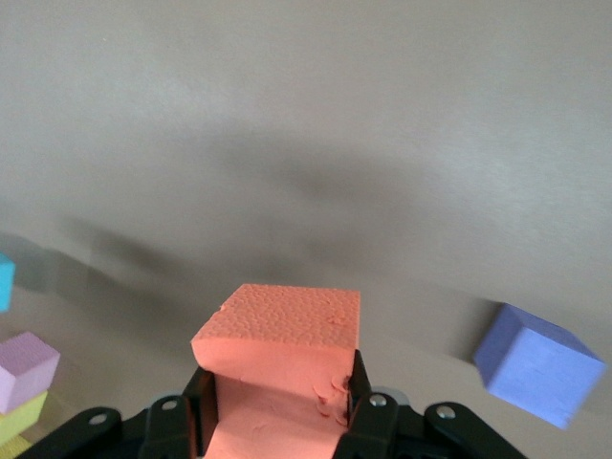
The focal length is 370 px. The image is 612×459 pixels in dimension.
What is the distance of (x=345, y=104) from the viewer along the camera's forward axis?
346 mm

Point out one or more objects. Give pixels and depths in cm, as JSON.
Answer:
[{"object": "orange block", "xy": [277, 335], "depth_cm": 13.2}]

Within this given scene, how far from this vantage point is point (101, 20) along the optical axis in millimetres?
407

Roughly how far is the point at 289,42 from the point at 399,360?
32.8 cm

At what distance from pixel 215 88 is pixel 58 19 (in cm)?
21.9

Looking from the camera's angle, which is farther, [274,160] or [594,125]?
[274,160]

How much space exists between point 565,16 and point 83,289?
0.58 m

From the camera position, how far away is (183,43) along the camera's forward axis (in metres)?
0.38

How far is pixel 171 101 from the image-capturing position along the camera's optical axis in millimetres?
397

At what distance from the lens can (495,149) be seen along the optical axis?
12.44 inches

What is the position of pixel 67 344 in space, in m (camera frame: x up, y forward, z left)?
(-0.153, 0.494, 0.325)

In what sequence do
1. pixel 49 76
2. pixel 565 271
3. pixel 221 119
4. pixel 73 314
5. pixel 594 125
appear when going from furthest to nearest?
pixel 73 314 > pixel 49 76 > pixel 221 119 > pixel 565 271 > pixel 594 125

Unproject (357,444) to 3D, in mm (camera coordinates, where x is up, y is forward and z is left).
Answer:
(-51, 88, -12)

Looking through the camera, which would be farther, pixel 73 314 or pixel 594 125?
pixel 73 314

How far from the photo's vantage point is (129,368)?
1.541 feet

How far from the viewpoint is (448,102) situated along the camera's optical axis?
0.32 metres

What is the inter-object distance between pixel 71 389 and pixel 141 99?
403mm

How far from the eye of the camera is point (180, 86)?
0.39m
